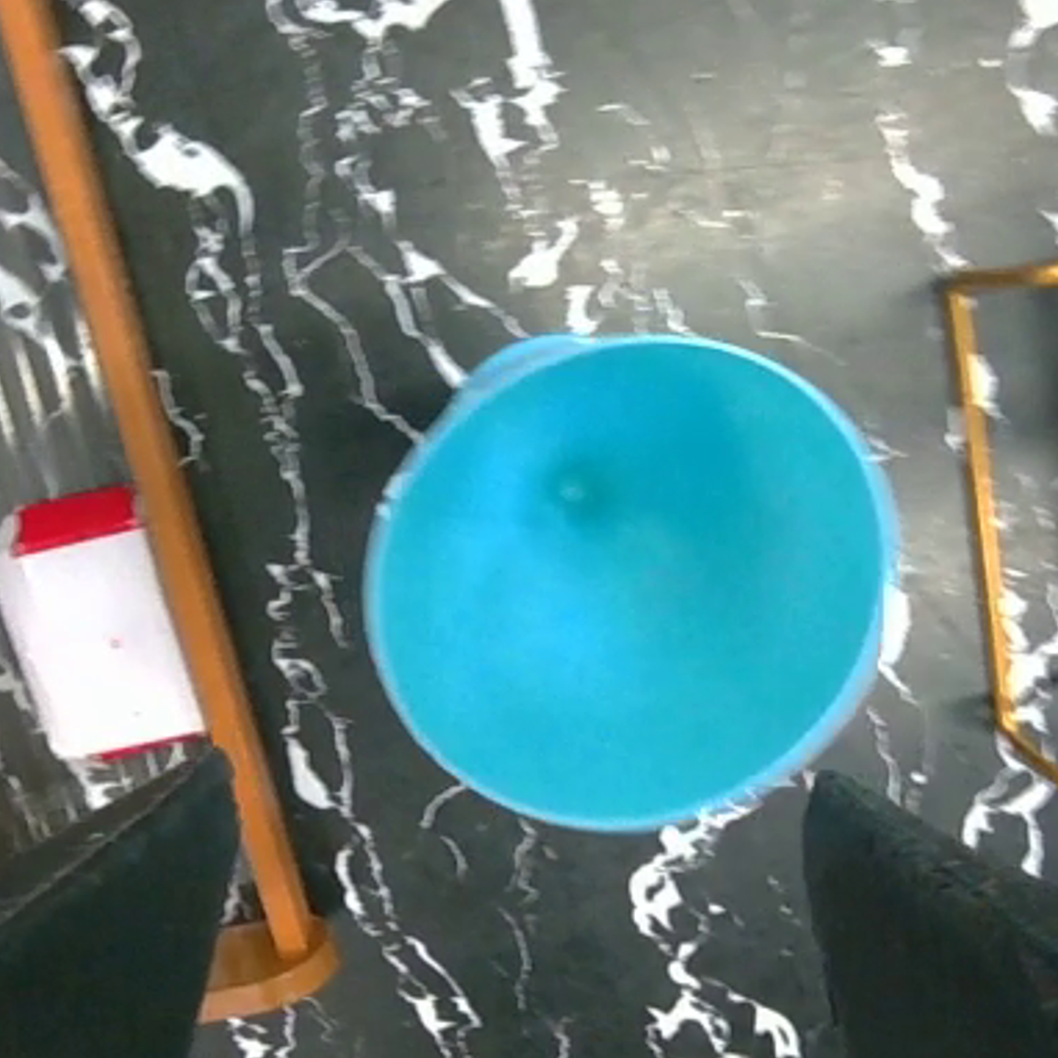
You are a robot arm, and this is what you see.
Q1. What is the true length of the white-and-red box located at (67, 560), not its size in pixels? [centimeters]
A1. Maybe 7.9cm.

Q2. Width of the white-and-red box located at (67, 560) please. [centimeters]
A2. Probably around 4.8cm.

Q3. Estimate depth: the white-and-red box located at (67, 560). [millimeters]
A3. Roughly 314mm from the viewpoint.

